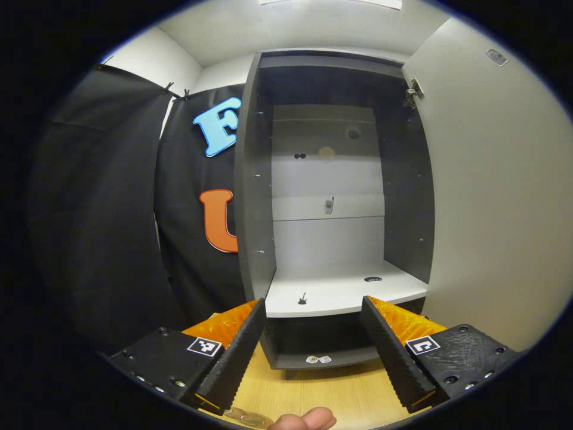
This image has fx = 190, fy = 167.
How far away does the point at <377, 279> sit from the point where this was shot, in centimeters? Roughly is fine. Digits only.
38
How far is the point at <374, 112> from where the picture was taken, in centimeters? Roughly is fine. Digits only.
51
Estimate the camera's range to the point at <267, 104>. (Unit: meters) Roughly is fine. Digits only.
0.41
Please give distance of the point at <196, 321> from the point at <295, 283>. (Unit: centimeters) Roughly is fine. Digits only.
77
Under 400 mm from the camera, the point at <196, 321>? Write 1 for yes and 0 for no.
0
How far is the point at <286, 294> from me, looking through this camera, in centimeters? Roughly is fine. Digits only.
36
